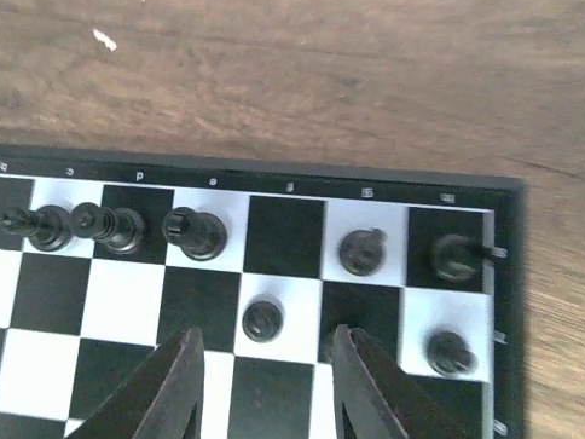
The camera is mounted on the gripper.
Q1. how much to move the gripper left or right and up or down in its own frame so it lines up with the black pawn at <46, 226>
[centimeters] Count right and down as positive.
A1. [-8.9, 2.3]

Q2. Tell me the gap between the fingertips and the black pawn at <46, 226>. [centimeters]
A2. 12.9

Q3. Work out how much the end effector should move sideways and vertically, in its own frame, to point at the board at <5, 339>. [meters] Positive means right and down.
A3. [-0.107, 0.066]

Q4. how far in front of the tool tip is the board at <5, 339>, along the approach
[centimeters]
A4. 7.5

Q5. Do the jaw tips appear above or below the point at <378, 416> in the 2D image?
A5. above

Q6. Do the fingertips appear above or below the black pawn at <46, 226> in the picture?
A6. below

